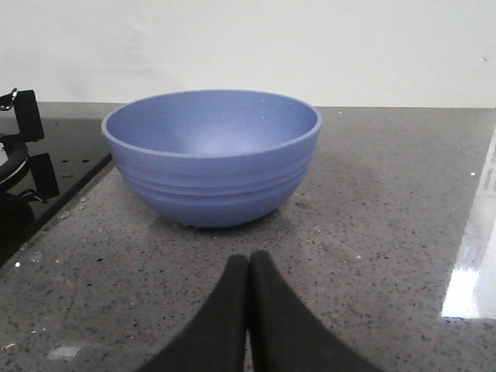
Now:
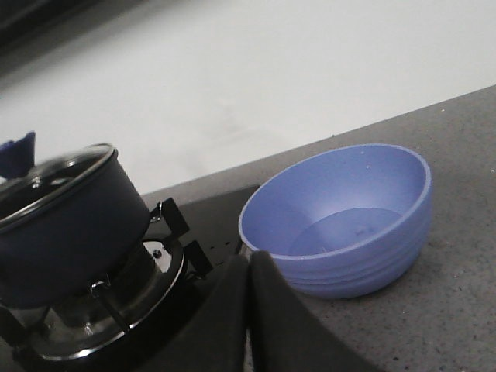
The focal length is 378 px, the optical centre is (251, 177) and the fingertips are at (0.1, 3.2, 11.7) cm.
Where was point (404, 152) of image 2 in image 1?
[302, 106]
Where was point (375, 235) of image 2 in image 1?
[250, 151]
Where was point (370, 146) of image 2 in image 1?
[272, 94]
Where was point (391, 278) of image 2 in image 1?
[253, 214]
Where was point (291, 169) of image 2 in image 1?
[183, 93]
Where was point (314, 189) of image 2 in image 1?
[200, 124]
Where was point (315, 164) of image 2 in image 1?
[210, 98]
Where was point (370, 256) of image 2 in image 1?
[237, 172]
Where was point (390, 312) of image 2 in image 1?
[240, 250]
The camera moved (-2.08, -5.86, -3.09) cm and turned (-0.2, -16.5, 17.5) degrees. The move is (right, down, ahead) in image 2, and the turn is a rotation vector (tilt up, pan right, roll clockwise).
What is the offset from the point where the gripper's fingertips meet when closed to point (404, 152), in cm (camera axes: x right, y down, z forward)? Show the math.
Same point in image 1: (302, 106)
Lens distortion: small
With the camera's turn undone = (302, 106) rotated by (0.2, 16.5, -17.5) degrees = (392, 69)
Parallax in y = 69 - 152 = -83 px
Pixels from centre = 69 - 177 = -108 px
Depth = (focal length × move down - pixels from centre × move ahead) / parallax = (378 × (-5.86) - (-108) × (-3.09)) / (-83) = (-2215.08 - 333.72) / (-83) = -2548.8 / (-83) = 30.7 cm
Right of the camera = (x - centre x) × depth / focal length = (404 - 251) × 30.7 / 378 = 12.4 cm
Down from the camera = (y - centre y) × depth / focal length = (152 - 177) × 30.7 / 378 = -2.0 cm
From the fingertips = (right, down, depth) - fingertips = (12.4, -2.0, 30.7) - (0.1, 3.2, 11.7) = (12.3, -5.2, 19.0) cm
Would closing now pinch that exact spot? no
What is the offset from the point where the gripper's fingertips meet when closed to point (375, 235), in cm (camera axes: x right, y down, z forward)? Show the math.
Same point in image 1: (250, 151)
Lens distortion: small
With the camera's turn undone = (250, 151) rotated by (0.2, 16.5, -17.5) degrees = (352, 133)
Parallax in y = 133 - 235 = -102 px
Pixels from centre = 133 - 177 = -44 px
Depth = (focal length × move down - pixels from centre × move ahead) / parallax = (378 × (-5.86) - (-44) × (-3.09)) / (-102) = (-2215.08 - 135.96) / (-102) = -2351.04 / (-102) = 23.0 cm
Right of the camera = (x - centre x) × depth / focal length = (375 - 251) × 23.0 / 378 = 7.5 cm
Down from the camera = (y - centre y) × depth / focal length = (235 - 177) × 23.0 / 378 = 3.5 cm
From the fingertips = (right, down, depth) - fingertips = (7.5, 3.5, 23.0) - (0.1, 3.2, 11.7) = (7.4, 0.3, 11.3) cm
Would closing now pinch that exact spot? no
